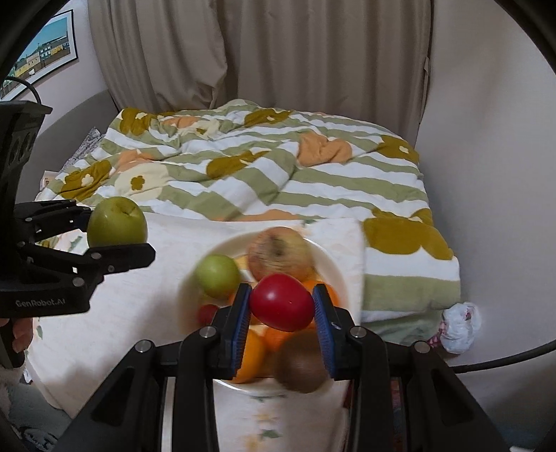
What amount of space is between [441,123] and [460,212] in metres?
0.436

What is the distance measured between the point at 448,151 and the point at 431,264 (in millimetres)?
636

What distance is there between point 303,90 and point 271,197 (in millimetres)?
875

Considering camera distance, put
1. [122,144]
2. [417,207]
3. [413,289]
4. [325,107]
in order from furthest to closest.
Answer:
1. [325,107]
2. [122,144]
3. [417,207]
4. [413,289]

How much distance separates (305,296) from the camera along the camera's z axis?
0.105m

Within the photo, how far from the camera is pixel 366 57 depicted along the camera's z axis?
2.772ft

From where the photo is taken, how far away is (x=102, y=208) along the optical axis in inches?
4.80

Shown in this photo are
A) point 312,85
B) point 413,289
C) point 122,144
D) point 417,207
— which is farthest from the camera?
point 312,85

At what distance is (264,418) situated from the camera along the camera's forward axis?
0.162 metres

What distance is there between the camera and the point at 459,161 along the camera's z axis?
586mm

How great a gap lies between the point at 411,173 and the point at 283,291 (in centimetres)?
77.7

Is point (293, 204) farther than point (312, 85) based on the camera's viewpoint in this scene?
No

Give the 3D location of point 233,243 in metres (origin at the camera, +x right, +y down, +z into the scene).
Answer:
(-0.059, 0.022, 0.280)

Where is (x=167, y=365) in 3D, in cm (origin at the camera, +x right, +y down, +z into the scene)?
(-4.1, 5.1, 6.0)

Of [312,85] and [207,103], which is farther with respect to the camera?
[207,103]

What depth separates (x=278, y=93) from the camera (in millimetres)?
1175

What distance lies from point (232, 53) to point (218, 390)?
1412 millimetres

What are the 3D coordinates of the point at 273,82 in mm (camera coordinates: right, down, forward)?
(-32, -879, 1122)

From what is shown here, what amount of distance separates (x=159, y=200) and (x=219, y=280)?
0.589 metres

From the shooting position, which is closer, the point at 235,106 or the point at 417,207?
the point at 417,207

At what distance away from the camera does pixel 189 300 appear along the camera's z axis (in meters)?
0.233

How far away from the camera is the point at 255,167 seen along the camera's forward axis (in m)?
0.645

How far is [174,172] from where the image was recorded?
730 mm
